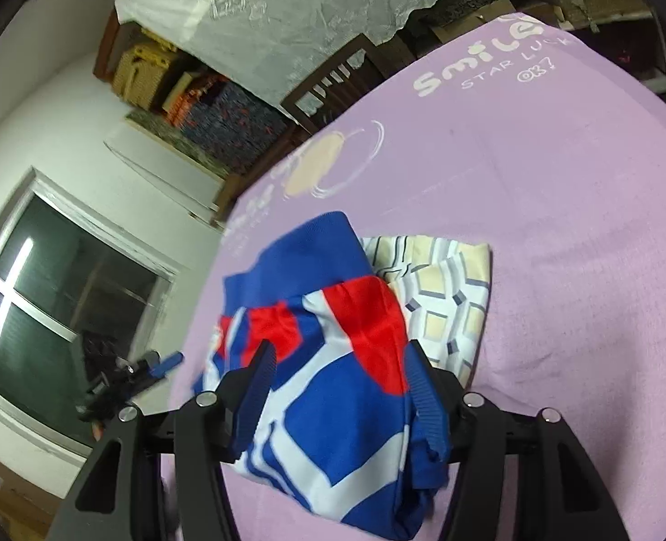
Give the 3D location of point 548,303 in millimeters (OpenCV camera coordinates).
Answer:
(121, 18, 121)

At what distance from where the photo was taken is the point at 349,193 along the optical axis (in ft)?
1.12

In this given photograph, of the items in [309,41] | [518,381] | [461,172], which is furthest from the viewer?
[309,41]

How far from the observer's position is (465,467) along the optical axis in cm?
4.8

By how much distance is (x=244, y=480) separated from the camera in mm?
215

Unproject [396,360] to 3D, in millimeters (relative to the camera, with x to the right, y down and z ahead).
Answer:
(38, 54, 158)

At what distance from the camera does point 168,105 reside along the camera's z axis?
46.19 inches

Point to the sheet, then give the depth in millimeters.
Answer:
(545, 206), 144 millimeters

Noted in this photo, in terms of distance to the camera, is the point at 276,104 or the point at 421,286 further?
the point at 276,104

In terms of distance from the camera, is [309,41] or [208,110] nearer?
[309,41]

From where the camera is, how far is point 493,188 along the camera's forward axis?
0.19m

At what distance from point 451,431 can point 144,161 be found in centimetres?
164.0

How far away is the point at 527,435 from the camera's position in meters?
0.06

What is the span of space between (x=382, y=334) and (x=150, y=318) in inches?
55.48

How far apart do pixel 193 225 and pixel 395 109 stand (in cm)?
130.8

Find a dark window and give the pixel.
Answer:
(48,296)

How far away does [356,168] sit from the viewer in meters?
0.36

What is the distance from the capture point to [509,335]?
131 mm

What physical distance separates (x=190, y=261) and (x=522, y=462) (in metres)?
1.51
